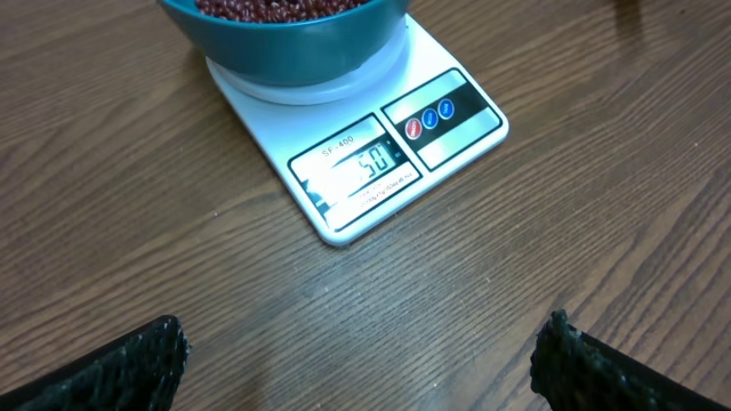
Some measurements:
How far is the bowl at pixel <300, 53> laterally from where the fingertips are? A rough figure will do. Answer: 3 centimeters left or so.
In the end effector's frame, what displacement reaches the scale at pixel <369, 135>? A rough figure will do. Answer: Move 0 centimeters right, 1 centimeter up and 17 centimeters forward.
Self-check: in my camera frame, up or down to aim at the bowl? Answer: Go up to aim at the bowl.
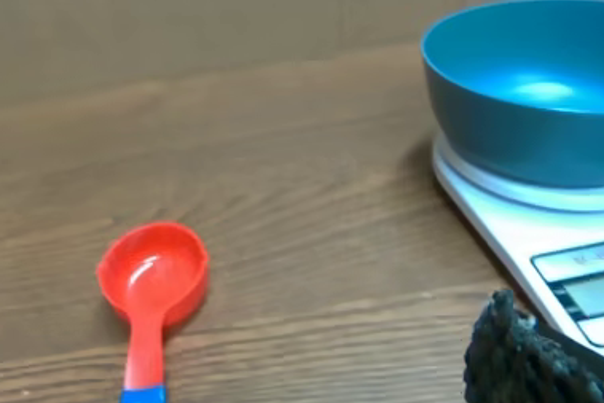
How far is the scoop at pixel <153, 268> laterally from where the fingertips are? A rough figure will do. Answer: 5 centimeters left or so.
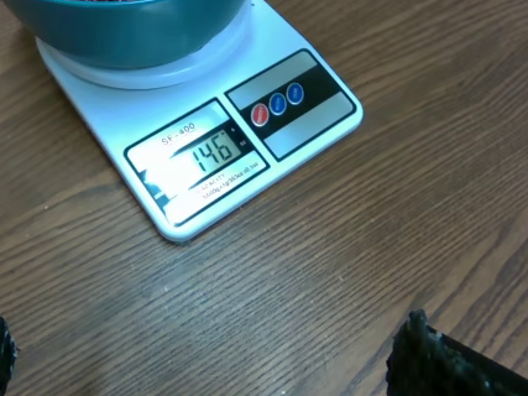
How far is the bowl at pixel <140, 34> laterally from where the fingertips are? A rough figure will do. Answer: 3 centimeters left or so.
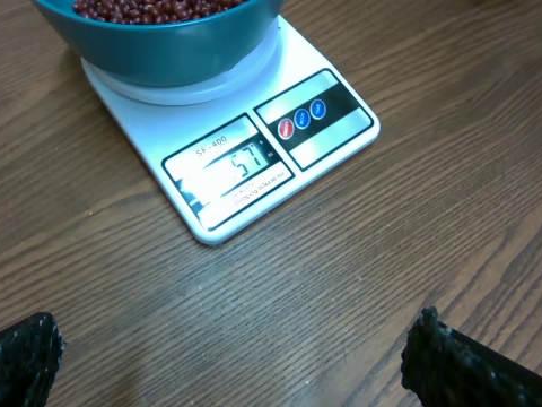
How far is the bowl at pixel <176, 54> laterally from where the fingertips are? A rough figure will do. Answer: 3 centimeters left or so.
